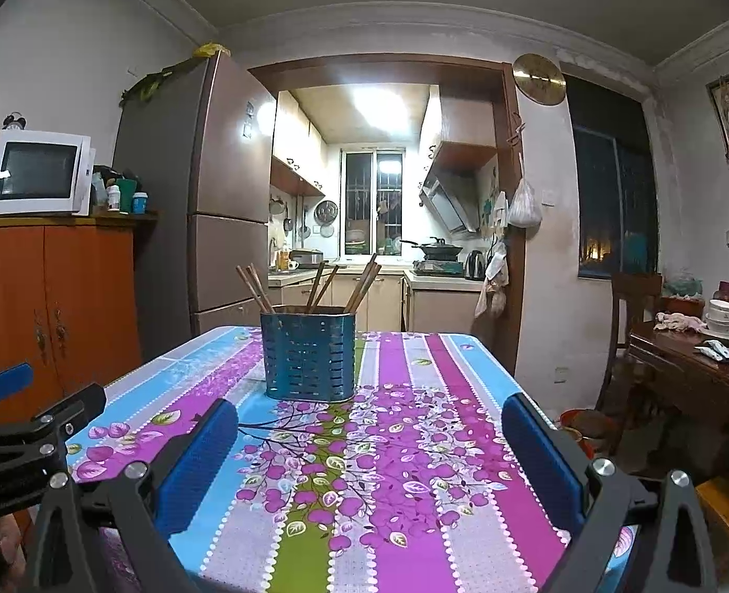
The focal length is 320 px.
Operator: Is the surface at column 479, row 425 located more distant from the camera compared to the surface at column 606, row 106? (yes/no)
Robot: No
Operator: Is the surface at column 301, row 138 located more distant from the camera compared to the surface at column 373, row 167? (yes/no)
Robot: No
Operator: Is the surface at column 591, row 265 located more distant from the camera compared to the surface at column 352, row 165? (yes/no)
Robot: No
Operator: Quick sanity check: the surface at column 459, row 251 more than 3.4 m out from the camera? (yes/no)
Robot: No
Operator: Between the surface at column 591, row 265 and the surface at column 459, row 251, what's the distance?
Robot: 1.10 m
